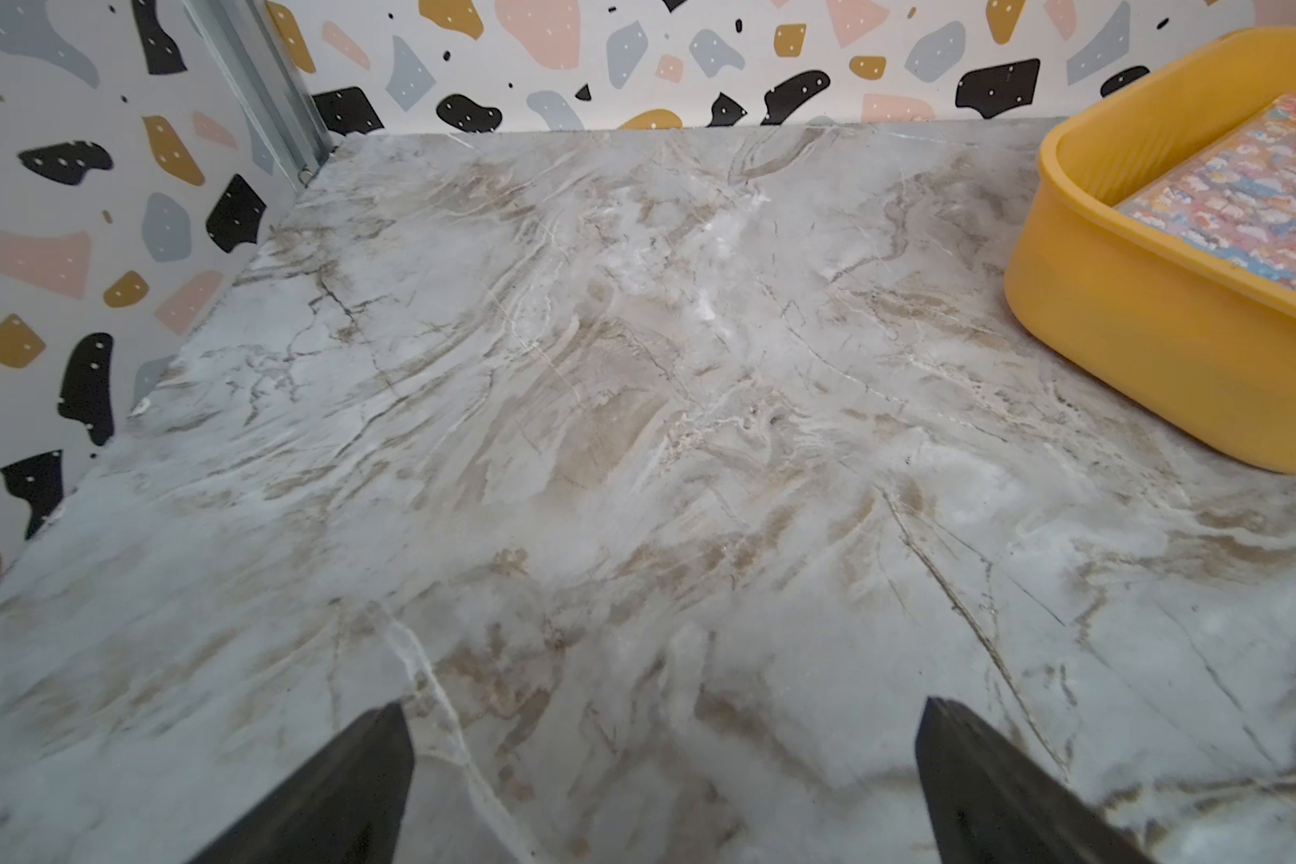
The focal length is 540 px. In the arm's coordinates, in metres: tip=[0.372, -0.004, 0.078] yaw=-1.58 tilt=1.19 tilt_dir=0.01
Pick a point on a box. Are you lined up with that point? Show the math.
Box: at (1169, 361)
Where the gripper would land if it went straight down: (677, 799)
Gap right in the image ≈ 0.179 m
Gap up in the image ≈ 0.119 m
Image right, in the arm's axes = (cos(yaw), sin(yaw)) = (cos(-1.58), sin(-1.58)) = (-0.009, -1.000)
Image up, in the arm's axes = (-sin(yaw), cos(yaw)) = (1.000, -0.009)
Move = gap right * image right + gap up * image up = 0.179 * (-0.009, -1.000) + 0.119 * (1.000, -0.009) = (0.117, -0.180) m
Goal = tip + move = (0.372, -0.004) + (0.117, -0.180) = (0.489, -0.184) m
Length of the move = sqrt(0.117^2 + (-0.180)^2) = 0.215 m
Lined up (within 0.02 m)? 0.215 >= 0.02, so no
